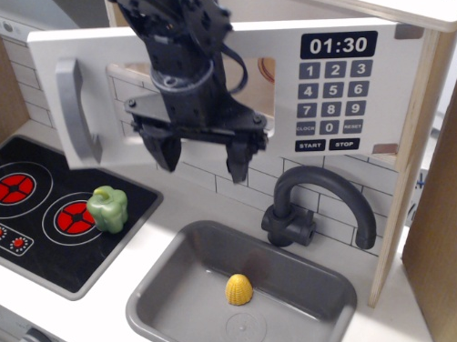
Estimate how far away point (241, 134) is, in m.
0.386
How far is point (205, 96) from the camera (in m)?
0.360
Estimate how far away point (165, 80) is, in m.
0.344
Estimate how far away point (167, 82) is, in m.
0.343
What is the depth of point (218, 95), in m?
0.389
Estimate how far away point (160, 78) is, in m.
0.345
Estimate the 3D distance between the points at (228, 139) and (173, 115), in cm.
4.4
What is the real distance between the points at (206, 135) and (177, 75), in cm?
7.0
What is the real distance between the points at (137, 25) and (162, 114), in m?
0.079
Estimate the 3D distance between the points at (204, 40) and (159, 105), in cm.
8.9
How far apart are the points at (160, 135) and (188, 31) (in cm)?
11.8
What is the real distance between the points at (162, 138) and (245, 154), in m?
0.063
